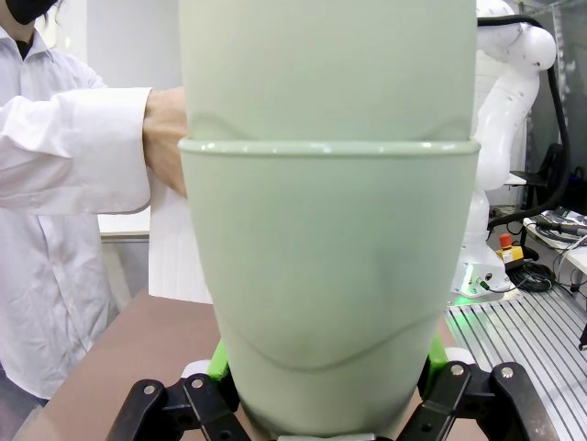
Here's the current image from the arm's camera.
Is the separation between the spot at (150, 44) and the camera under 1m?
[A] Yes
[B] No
[B] No
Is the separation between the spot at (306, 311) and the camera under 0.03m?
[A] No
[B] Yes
[A] No
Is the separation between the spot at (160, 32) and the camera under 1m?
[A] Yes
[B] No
[B] No
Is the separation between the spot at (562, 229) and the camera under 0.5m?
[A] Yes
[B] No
[B] No
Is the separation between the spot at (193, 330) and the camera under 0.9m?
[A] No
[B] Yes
[B] Yes
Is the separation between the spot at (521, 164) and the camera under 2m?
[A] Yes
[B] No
[B] No
